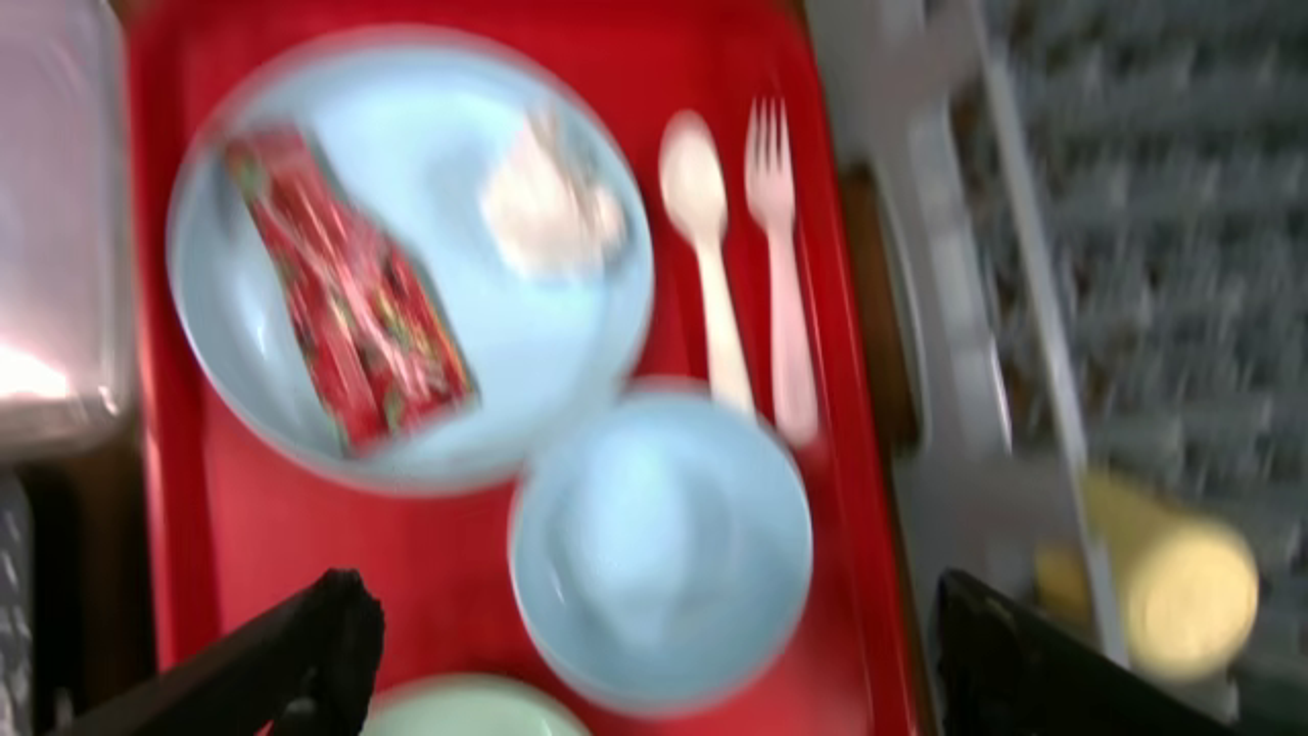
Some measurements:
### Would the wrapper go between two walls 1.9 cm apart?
No.

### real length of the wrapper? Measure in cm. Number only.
13.1

